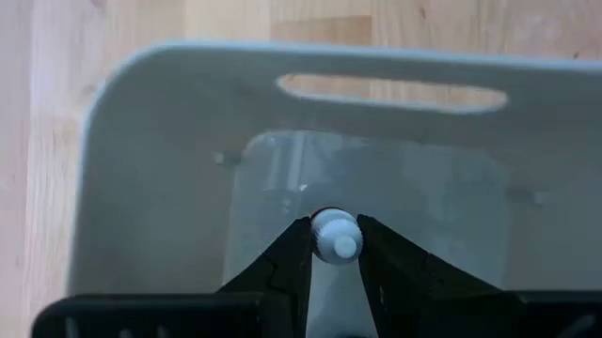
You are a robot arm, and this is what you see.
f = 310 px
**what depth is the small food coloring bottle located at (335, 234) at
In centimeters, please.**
9.0 centimeters

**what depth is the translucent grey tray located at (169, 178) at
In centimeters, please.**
10.2 centimeters

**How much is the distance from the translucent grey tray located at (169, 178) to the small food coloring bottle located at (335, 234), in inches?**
2.3 inches

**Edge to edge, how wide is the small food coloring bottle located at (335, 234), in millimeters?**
14 millimeters

